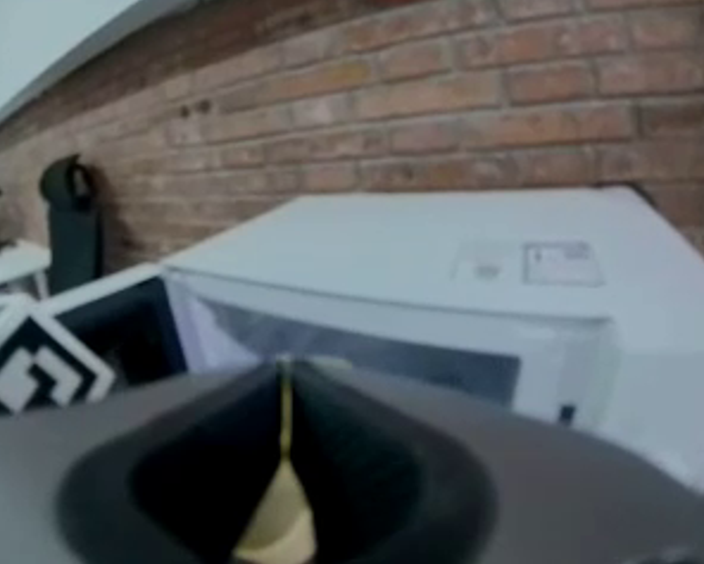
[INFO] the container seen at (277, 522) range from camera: 34.0 cm
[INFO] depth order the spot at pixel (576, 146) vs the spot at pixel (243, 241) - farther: the spot at pixel (576, 146)
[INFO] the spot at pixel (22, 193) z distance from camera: 132.0 cm
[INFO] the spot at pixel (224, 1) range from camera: 51.8 cm
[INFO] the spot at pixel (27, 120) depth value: 104.3 cm
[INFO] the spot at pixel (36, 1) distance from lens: 56.9 cm
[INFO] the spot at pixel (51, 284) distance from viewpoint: 107.1 cm
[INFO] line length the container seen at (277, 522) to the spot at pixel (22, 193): 197.1 cm
